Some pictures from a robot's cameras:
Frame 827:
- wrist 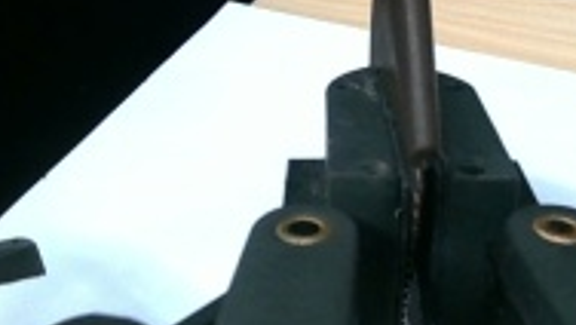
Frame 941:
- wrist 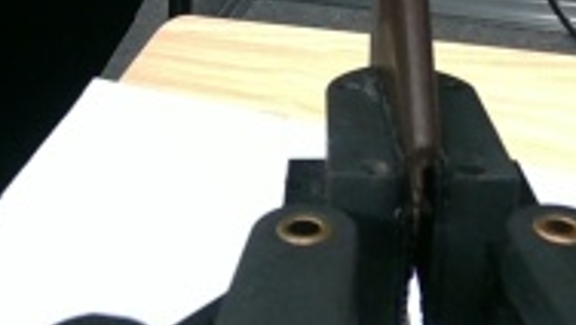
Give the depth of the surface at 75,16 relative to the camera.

1407 mm.

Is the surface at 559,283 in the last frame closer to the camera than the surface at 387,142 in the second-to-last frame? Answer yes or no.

Yes.

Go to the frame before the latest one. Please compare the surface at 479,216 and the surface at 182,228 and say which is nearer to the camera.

The surface at 479,216.

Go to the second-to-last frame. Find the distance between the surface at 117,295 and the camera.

468 mm.

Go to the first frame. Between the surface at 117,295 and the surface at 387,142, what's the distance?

411 mm.

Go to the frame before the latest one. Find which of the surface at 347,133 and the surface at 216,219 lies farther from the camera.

The surface at 216,219.

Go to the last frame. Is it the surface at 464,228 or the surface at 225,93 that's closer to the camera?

The surface at 464,228.

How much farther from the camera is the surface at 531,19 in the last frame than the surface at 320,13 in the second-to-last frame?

623 mm.

